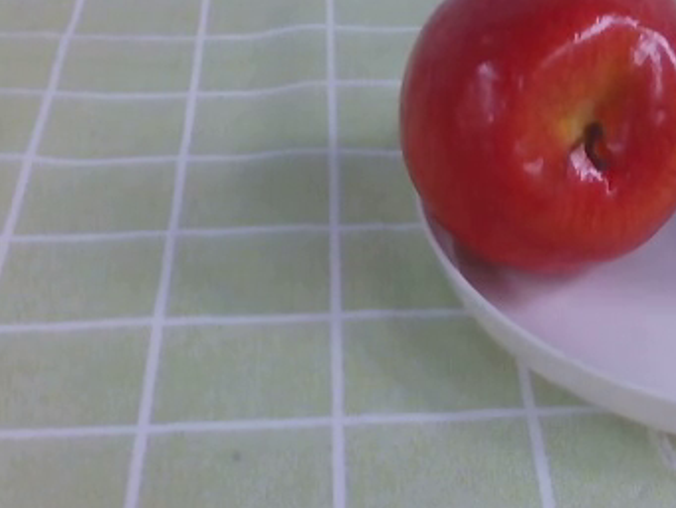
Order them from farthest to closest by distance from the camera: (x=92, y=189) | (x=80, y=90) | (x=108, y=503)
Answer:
1. (x=80, y=90)
2. (x=92, y=189)
3. (x=108, y=503)

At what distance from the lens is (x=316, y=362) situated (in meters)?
0.31

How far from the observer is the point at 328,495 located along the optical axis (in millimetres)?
275

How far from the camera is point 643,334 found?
31.1 cm

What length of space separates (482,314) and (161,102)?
0.532 ft

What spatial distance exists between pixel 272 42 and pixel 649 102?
0.618ft

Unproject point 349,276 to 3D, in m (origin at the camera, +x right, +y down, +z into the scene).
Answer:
(0.003, 0.006, 0.338)

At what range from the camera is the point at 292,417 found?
0.29 m

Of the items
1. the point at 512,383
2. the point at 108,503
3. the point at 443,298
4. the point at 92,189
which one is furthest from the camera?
the point at 92,189

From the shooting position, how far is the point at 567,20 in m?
0.28

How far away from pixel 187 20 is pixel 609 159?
0.713 ft

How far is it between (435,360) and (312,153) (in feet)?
0.34

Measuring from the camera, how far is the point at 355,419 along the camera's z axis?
0.29 m

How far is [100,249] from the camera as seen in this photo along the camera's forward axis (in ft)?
1.15

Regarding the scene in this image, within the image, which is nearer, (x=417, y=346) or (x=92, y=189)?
(x=417, y=346)

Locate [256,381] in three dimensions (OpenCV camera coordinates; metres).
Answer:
(-0.021, 0.033, 0.306)

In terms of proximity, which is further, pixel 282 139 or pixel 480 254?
pixel 282 139

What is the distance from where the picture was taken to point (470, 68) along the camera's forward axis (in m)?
0.29

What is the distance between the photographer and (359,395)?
300 millimetres

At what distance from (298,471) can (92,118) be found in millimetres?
174

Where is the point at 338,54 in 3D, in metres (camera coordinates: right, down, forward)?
(0.000, -0.071, 0.436)

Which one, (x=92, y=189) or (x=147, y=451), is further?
(x=92, y=189)

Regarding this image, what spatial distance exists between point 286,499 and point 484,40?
11.7cm
